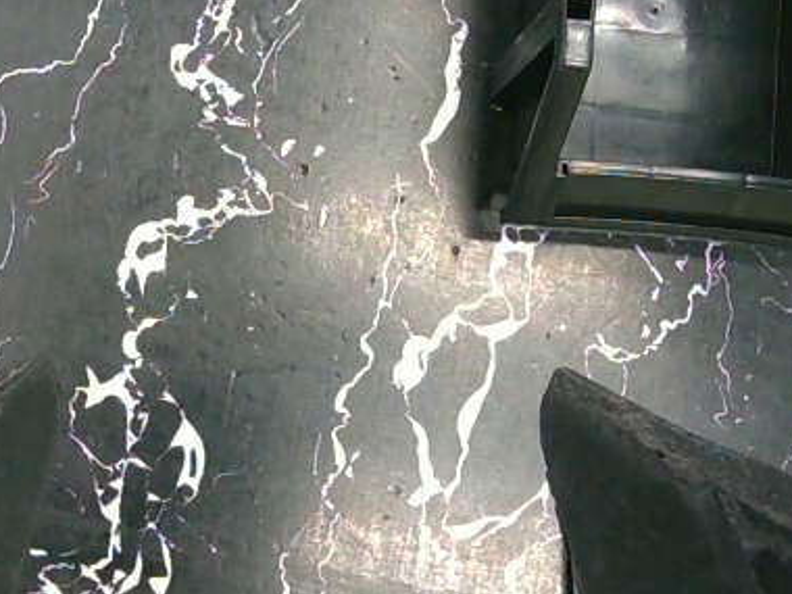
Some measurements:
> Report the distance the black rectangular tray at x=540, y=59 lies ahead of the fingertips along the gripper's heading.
About 13.2cm along the axis.
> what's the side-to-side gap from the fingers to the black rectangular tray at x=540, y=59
It's 7.3cm right.
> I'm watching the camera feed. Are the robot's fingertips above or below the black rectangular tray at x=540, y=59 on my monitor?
The robot's fingertips appear below the black rectangular tray at x=540, y=59 in the shot.
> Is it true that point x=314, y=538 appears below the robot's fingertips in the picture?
Yes.
